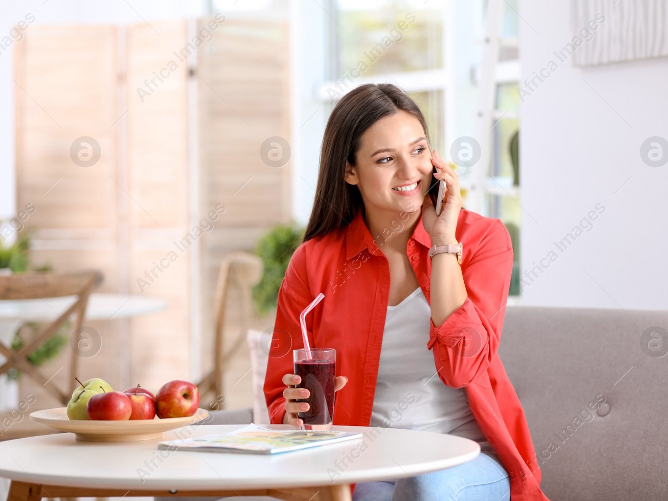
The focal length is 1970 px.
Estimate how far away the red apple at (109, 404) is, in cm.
334.5
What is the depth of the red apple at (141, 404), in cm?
337.6
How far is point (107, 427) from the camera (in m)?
3.35
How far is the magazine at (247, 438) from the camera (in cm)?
331.3
